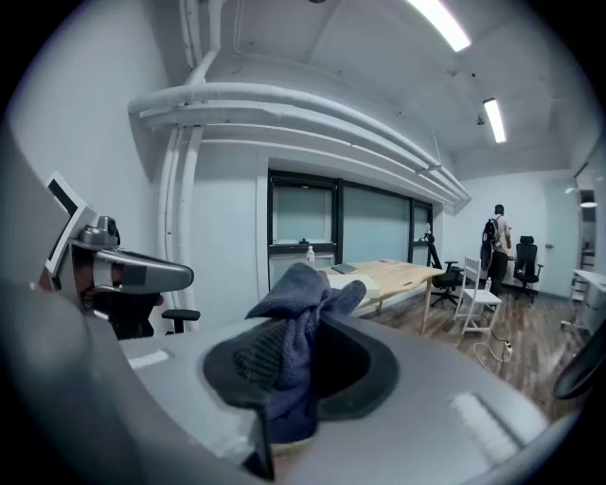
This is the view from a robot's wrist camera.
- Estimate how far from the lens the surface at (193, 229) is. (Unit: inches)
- 42.1 in from the camera.
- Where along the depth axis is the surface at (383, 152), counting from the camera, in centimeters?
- It's roughly 136.2 cm from the lens.
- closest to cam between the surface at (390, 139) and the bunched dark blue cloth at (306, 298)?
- Looks like the bunched dark blue cloth at (306, 298).
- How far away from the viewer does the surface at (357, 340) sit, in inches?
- Its depth is about 2.5 in.
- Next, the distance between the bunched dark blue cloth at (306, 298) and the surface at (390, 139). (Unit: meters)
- My estimate is 1.705 m.
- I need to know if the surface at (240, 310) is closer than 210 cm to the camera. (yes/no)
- Yes.
